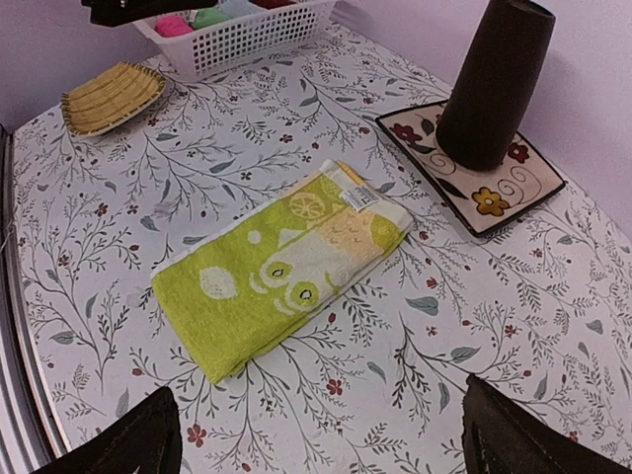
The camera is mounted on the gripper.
Measure the sideways offset of the towel at column 253, row 281 from the jaws. Answer in m.
=> Laterally, the towel at column 253, row 281 lies away from the gripper tips by 0.058m to the left.
How far do I shift left or right to line up with the white label at column 358, row 197? Answer in m.
=> Measured left/right from the fingertips, the white label at column 358, row 197 sits 0.042m to the right.
How far forward along the gripper's axis does the white label at column 358, row 197 sit relative to the gripper's fingertips? Answer in m.
=> Depth-wise, along the approach, the white label at column 358, row 197 lies in front of the fingers by 0.263m.
